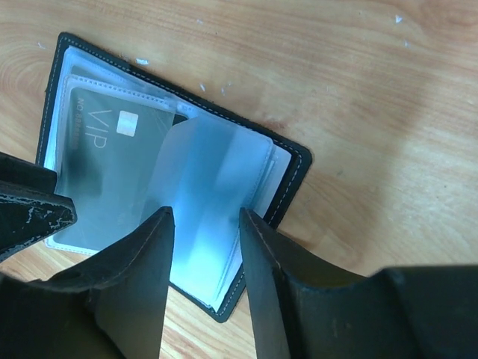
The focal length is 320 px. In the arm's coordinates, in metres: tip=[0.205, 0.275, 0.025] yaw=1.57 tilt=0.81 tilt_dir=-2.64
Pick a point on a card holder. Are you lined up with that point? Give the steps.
Card holder: pixel (144, 147)
Spot straight below the gripper: (210, 209)
Error right in the picture ≈ -0.027 m
Error up in the picture ≈ 0.031 m
Picture right, in the arm's axes = (cos(yaw), sin(yaw)) = (cos(1.57), sin(1.57)) = (0.001, 1.000)
Picture up, in the arm's axes = (-sin(yaw), cos(yaw)) = (-1.000, 0.001)
Move = error right · picture right + error up · picture up = -0.027 · (0.001, 1.000) + 0.031 · (-1.000, 0.001) = (-0.031, -0.027) m
New position = tip + move = (0.205, 0.275) + (-0.031, -0.027) = (0.174, 0.248) m
Distance to move = √((-0.031)² + (-0.027)²) = 0.041 m
Lined up (within 0.02 m)? 0.041 ≥ 0.02, so no
